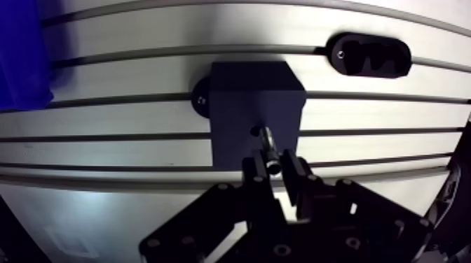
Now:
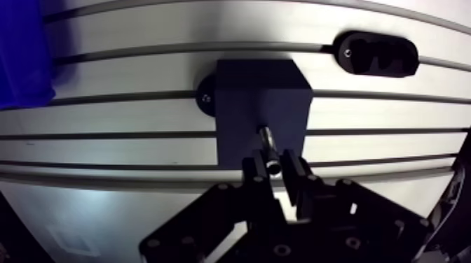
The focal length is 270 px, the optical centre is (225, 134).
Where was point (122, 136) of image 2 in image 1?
[119, 138]
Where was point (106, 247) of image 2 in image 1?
[104, 249]
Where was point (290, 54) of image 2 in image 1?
[284, 57]
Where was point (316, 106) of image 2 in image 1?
[310, 107]
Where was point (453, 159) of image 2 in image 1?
[448, 158]
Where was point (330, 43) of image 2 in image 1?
[323, 44]
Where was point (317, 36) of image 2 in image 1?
[310, 38]
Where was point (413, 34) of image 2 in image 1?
[406, 35]
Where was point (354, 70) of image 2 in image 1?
[347, 71]
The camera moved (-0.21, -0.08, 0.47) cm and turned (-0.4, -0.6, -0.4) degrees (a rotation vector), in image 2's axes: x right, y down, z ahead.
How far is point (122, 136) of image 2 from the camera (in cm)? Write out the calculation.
In image 1: (119, 138)
Lens distortion: too large to triangulate
Depth ≈ 30.7 cm
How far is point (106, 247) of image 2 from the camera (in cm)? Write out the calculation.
In image 1: (104, 249)
Lens distortion: too large to triangulate
Depth ≈ 42.9 cm
